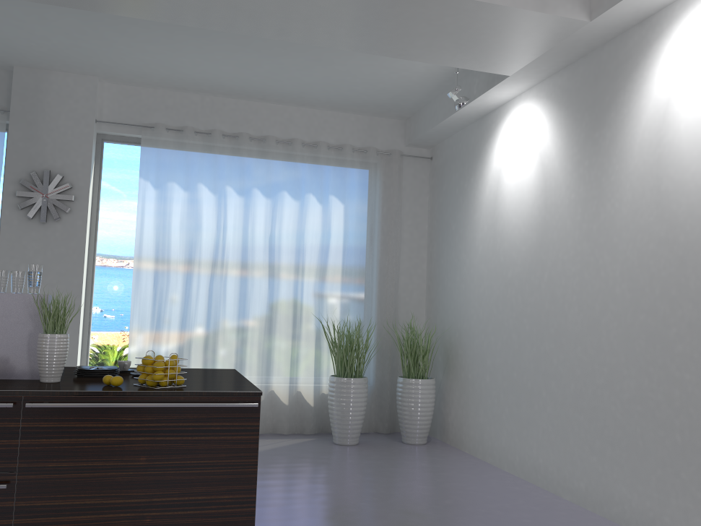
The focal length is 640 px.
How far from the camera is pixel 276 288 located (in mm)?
6726

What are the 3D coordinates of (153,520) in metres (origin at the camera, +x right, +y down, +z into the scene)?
(-0.93, 1.22, 3.02)

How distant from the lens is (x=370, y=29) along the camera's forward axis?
4369mm

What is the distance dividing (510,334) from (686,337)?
1907mm

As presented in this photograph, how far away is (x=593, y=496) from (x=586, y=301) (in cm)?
131

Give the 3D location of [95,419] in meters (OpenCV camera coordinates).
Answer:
(-1.19, 0.73, 2.98)

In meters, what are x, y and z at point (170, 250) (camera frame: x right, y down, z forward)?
(-1.83, -0.13, 6.46)

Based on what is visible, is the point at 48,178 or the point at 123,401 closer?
the point at 123,401

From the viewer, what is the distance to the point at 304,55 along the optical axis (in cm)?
559

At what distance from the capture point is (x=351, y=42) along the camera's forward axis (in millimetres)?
4599

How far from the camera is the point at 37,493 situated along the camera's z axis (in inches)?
114

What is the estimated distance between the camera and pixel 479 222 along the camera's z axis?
610cm

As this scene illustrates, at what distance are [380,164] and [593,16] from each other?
3312mm

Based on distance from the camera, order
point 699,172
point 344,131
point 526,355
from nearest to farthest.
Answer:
point 699,172, point 526,355, point 344,131

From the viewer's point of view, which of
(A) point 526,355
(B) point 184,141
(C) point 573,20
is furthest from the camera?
(B) point 184,141

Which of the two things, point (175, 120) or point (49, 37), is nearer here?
point (49, 37)

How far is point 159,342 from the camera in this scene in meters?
6.36

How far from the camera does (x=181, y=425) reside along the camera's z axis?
308 cm

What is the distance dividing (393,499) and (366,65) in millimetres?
3666

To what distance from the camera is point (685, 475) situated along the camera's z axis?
11.7 ft

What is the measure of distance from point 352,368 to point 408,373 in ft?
1.92

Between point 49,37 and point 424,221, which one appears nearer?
point 49,37

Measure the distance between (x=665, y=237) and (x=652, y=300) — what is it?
393 millimetres
